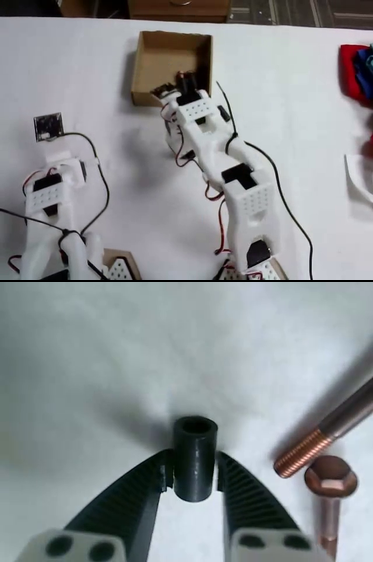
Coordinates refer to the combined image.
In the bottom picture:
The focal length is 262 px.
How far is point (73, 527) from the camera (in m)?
0.08
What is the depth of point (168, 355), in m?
0.10
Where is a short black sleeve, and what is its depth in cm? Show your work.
Position in the image: (196, 448)
Edges: (174, 458), (215, 459)
Span in pixels = sqrt((215 - 174)^2 + (459 - 458)^2) = 41 px
Physical span: about 1.9 cm
Distance from the camera = focal length * physical span / span in pixels = 262 * 1.9 / 41 = 12.1 cm
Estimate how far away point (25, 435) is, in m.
0.12
